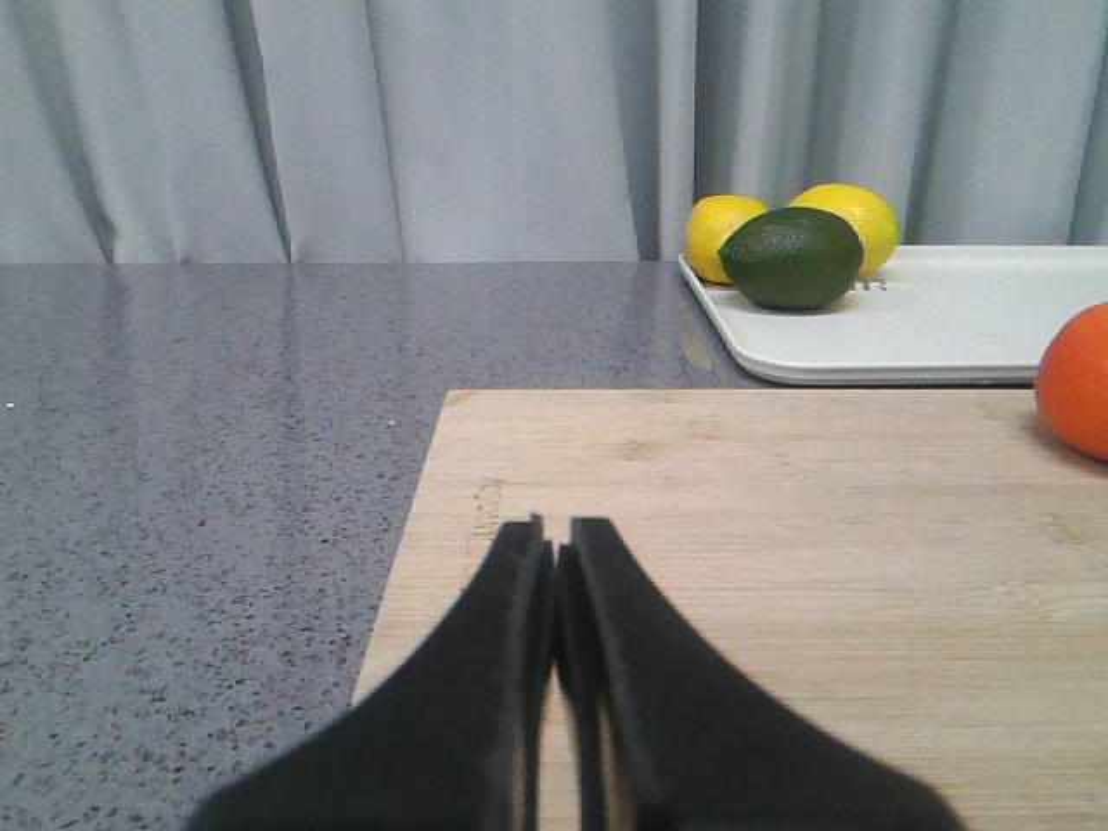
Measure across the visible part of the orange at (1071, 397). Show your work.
Real size ≈ 5.0 cm
Opposite edges: (1071, 319), (1071, 445)
Size in the image = 445 − 319 = 126 px
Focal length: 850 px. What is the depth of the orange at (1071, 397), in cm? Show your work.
Distance = focal length × real size ÷ size in the image = 850 × 5.0 ÷ 126 = 33.7 cm
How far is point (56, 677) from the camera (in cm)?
23.3
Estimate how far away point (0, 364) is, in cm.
47.1
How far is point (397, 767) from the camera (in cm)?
6.2
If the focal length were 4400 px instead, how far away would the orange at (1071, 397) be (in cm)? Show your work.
Distance = focal length × real size ÷ size in the image = 4400 × 5.0 ÷ 126 = 174.6 cm
